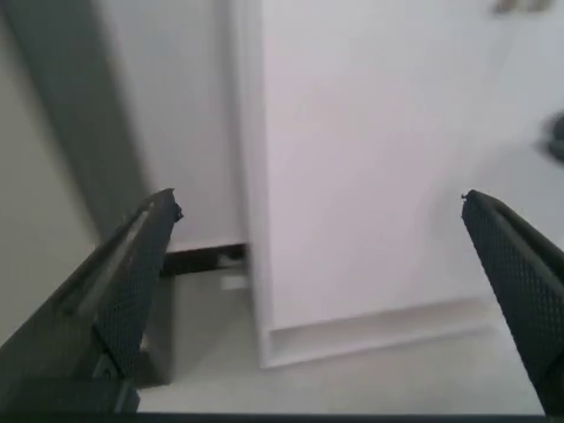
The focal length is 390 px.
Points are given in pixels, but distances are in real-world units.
Distance (the spot at x=455, y=396, the spot at x=367, y=322): 18.4 cm
the spot at x=153, y=41 z distance from camera: 52.3 cm
depth to the spot at x=368, y=212: 44.6 cm
camera-nearest of the spot at x=163, y=26 and the spot at x=67, y=153: the spot at x=67, y=153
